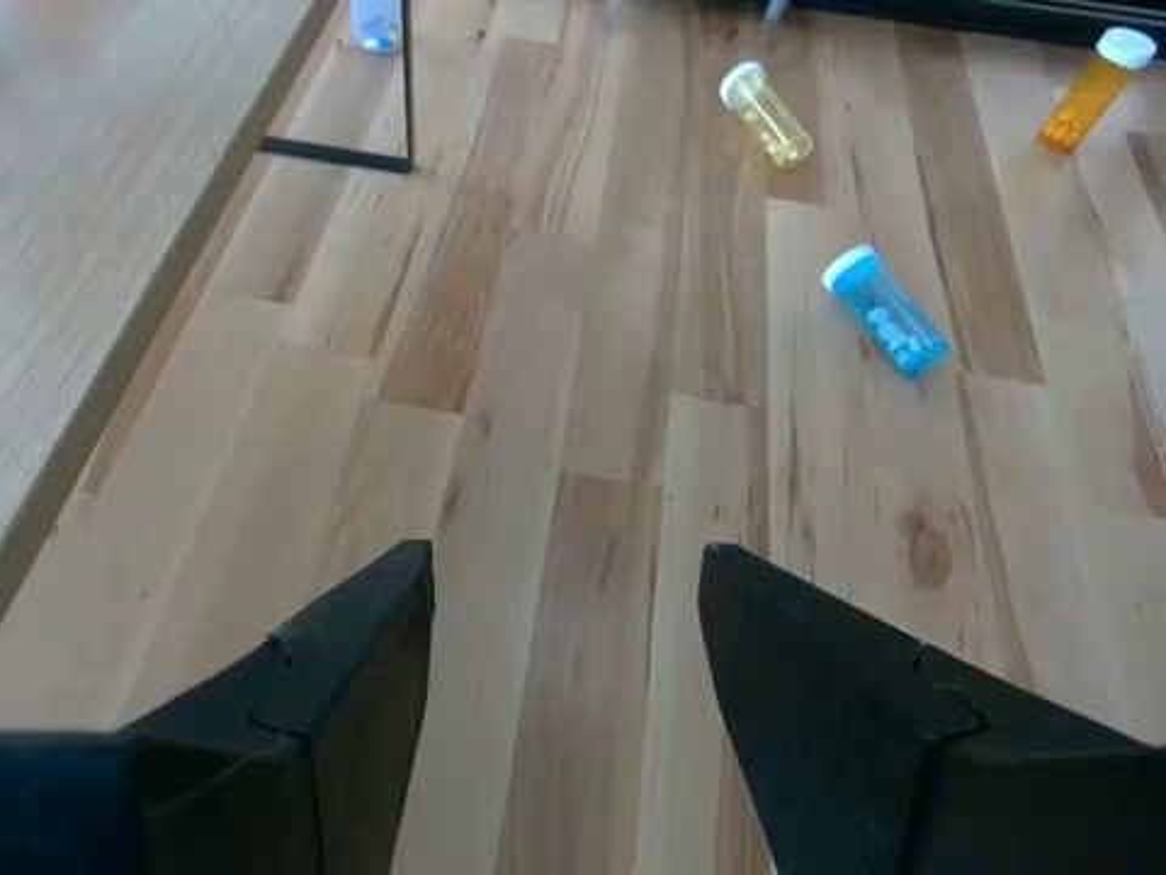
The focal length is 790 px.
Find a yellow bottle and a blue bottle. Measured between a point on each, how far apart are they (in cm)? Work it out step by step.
Yellow bottle: at (751, 98), depth: about 44.9 cm
Blue bottle: at (863, 288), depth: about 37.5 cm
Gap in the image plane: about 12.7 cm
Depth gap = 44.9 - 37.5 = 7.4 cm
Straight-line distance = sqrt(gap in the image plane^2 + depth gap^2) = sqrt(12.7^2 + 7.4^2) = 14.7 cm
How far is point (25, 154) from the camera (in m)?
0.20
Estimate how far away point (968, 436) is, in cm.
35.1
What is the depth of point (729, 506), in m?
0.33
